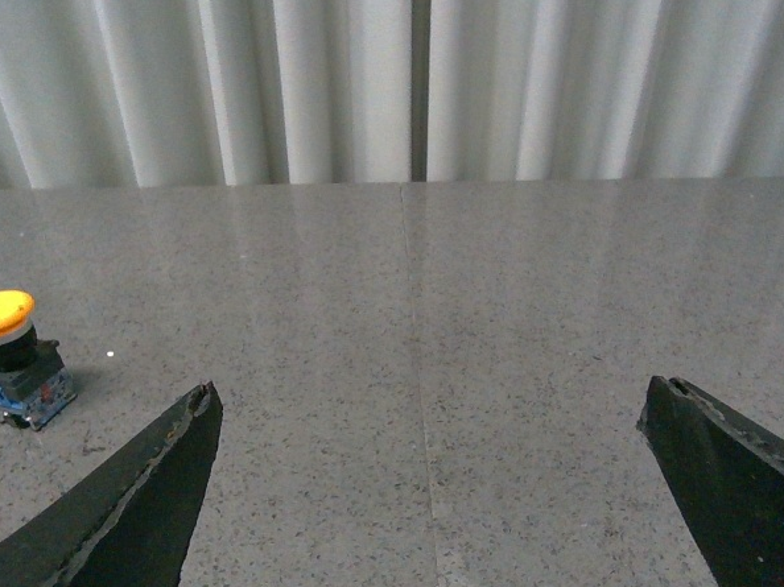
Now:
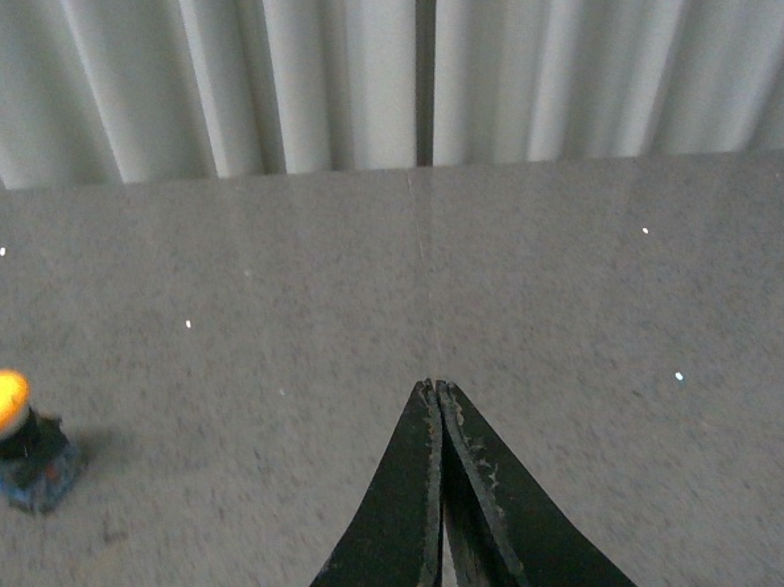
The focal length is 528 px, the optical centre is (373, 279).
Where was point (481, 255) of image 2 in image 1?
[462, 249]
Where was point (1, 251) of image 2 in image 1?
[20, 234]
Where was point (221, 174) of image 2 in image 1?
[229, 183]
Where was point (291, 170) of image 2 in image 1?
[293, 181]
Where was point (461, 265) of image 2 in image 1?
[442, 256]
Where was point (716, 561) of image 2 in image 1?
[656, 489]
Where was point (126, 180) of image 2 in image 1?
[141, 185]
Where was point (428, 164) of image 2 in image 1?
[422, 180]
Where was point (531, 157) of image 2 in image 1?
[519, 176]
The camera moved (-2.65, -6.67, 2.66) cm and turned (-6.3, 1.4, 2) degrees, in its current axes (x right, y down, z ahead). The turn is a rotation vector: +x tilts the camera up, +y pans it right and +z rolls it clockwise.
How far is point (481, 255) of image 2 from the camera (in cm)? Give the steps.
Same point in image 1: (462, 249)
Lens distortion: small
Without the rotation = (462, 249) rotated by (6.3, -1.4, -2) degrees = (448, 187)
Parallax in y = 187 − 255 = -68 px
Pixels from centre = 187 − 279 = -92 px
Depth = (focal length × move down − pixels from centre × move ahead) ÷ parallax = (528 × (-6.67) − (-92) × 2.66) ÷ (-68) = (-3521.76 − (-244.72)) ÷ (-68) = -3277.04 ÷ (-68) = 48.2 cm
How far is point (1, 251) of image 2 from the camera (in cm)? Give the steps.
Same point in image 1: (20, 234)
Lens distortion: small
Without the rotation = (20, 234) rotated by (6.3, -1.4, -2) degrees = (-7, 187)
Parallax in y = 187 − 251 = -64 px
Pixels from centre = 187 − 279 = -92 px
Depth = (focal length × move down − pixels from centre × move ahead) ÷ parallax = (528 × (-6.67) − (-92) × 2.66) ÷ (-64) = (-3521.76 − (-244.72)) ÷ (-64) = -3277.04 ÷ (-64) = 51.2 cm
